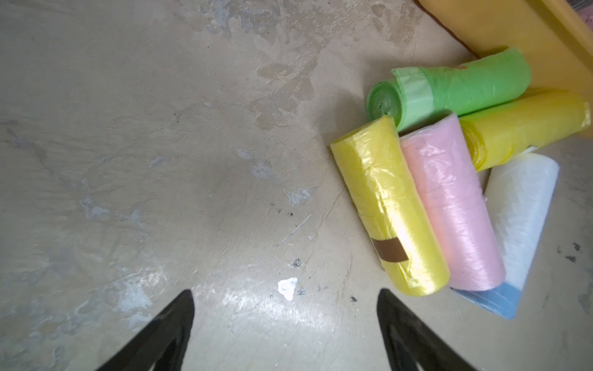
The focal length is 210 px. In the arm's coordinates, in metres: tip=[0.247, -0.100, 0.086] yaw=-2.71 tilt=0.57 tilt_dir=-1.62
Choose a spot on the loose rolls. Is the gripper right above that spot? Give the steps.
Loose rolls: pixel (449, 199)
Where the gripper would land: (261, 253)
Gap right in the image ≈ 0.136 m
Gap up in the image ≈ 0.039 m
Image right, in the arm's axes = (cos(yaw), sin(yaw)) = (cos(-2.71), sin(-2.71)) = (-0.908, -0.418)
Image up, in the arm's axes = (-sin(yaw), cos(yaw)) = (0.418, -0.908)
Move = gap right × image right + gap up × image up = 0.136 × (-0.908, -0.418) + 0.039 × (0.418, -0.908) = (-0.107, -0.092) m
Target = tip + move = (0.247, -0.100) + (-0.107, -0.092) = (0.140, -0.192) m
Length of the move = √((-0.107)² + (-0.092)²) = 0.141 m
Lined up (within 0.02 m)? 0.141 ≥ 0.02, so no
